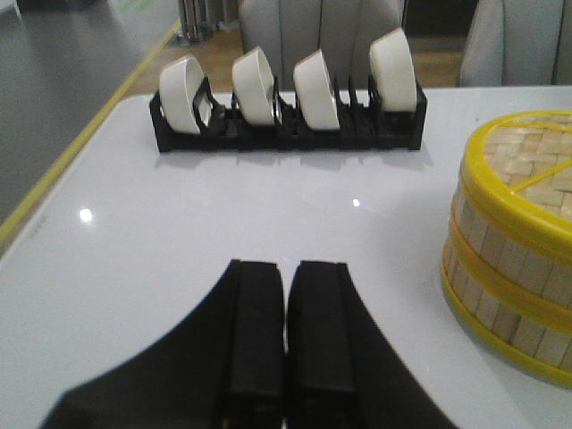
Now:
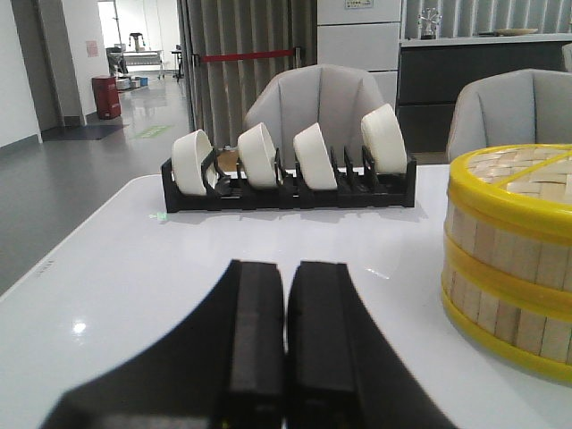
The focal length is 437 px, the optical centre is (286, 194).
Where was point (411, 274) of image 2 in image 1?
[411, 241]
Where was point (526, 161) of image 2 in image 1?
[551, 155]
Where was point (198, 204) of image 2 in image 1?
[192, 142]
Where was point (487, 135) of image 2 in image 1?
[505, 52]
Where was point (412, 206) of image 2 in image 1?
[418, 148]
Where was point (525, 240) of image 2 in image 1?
[538, 258]
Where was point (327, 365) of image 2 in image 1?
on the gripper
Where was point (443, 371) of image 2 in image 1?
[436, 363]
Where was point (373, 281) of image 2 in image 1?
[372, 249]
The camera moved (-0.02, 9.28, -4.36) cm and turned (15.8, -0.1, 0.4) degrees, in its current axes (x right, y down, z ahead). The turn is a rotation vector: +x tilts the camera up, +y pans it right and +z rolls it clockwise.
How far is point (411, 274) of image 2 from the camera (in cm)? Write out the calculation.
In image 1: (411, 241)
Lens distortion: small
With the camera's turn undone = (411, 241) rotated by (-15.8, 0.1, -0.4) degrees = (422, 369)
Parallax in y = 369 − 274 = 95 px
Pixels from centre = 369 − 194 = 175 px
Depth = (focal length × move down − pixels from centre × move ahead) / parallax = (437 × 9.28 − 175 × (-4.36)) / 95 = (4055.36 − (-763)) / 95 = 4818.36 / 95 = 50.7 cm
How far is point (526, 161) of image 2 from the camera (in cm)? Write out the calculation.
In image 1: (551, 155)
Lens distortion: small
With the camera's turn undone = (551, 155) rotated by (-15.8, 0.1, -0.4) degrees = (556, 275)
Parallax in y = 275 − 161 = 114 px
Pixels from centre = 275 − 194 = 81 px
Depth = (focal length × move down − pixels from centre × move ahead) / parallax = (437 × 9.28 − 81 × (-4.36)) / 114 = (4055.36 − (-353.16)) / 114 = 4408.52 / 114 = 38.7 cm
